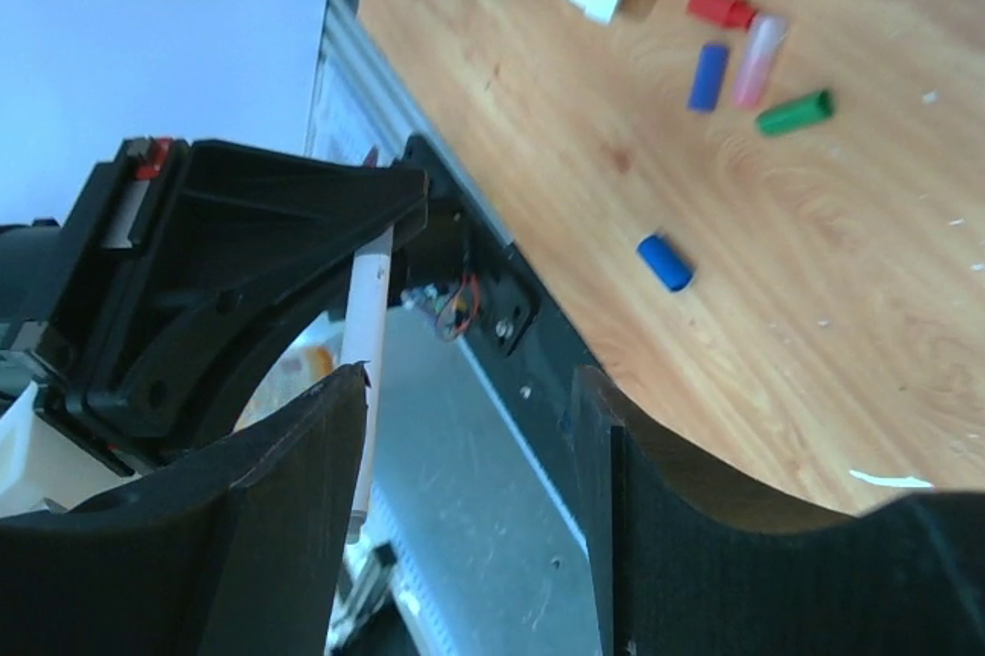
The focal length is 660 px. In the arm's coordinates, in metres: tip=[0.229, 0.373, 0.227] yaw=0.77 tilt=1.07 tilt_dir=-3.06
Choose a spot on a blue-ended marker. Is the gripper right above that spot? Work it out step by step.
Blue-ended marker: at (673, 271)
Spot straight below the gripper: (898, 256)
Offset right in the picture ≈ -0.106 m
Offset up in the picture ≈ -0.027 m
Picture right, in the arm's axes = (cos(yaw), sin(yaw)) = (cos(0.77), sin(0.77)) = (0.718, 0.696)
Picture up, in the arm's axes = (-sin(yaw), cos(yaw)) = (-0.696, 0.718)
Move = offset right × picture right + offset up × picture up = -0.106 × (0.718, 0.696) + (-0.027) × (-0.696, 0.718) = (-0.057, -0.093) m
Target = tip + move = (0.229, 0.373) + (-0.057, -0.093) = (0.172, 0.280) m
Length of the move = √((-0.057)² + (-0.093)²) = 0.109 m
Lined up (within 0.02 m)? 0.109 ≥ 0.02, so no
